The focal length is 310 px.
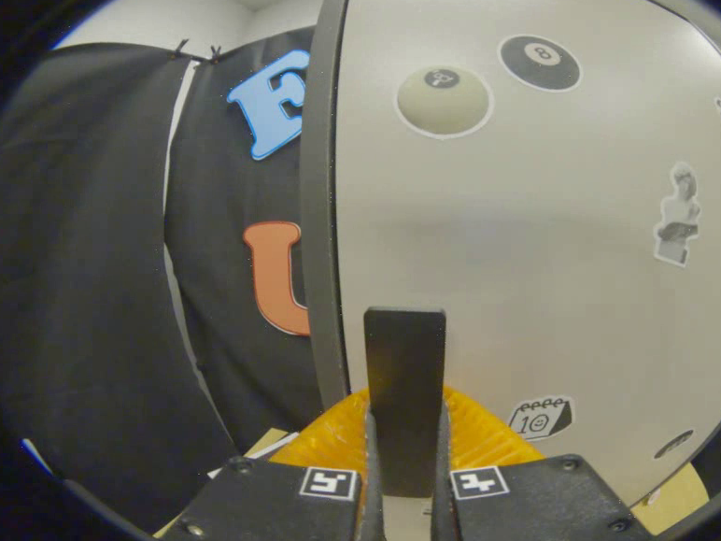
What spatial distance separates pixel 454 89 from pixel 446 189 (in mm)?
73

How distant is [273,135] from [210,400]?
3.132 feet

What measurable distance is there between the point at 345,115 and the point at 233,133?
814 millimetres

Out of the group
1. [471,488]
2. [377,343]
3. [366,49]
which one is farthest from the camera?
[366,49]

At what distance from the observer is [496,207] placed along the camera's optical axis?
146mm

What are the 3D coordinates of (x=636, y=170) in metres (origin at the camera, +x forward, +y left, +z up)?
(0.116, -0.160, 0.072)

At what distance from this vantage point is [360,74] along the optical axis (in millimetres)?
155

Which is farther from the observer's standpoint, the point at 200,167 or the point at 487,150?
the point at 200,167

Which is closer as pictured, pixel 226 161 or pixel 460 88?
pixel 460 88

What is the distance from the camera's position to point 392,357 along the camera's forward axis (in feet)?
0.361

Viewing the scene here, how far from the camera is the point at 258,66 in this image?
29.22 inches

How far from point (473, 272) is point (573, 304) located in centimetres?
6.4

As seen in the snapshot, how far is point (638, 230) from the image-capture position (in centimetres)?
12.1

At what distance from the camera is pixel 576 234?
134 mm

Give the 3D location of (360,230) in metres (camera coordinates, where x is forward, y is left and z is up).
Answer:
(0.168, 0.001, 0.025)

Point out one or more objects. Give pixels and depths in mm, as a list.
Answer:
- cabinet door [541, 238]: 141 mm

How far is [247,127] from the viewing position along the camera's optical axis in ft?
2.530

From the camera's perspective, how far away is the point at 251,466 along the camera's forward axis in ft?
0.216
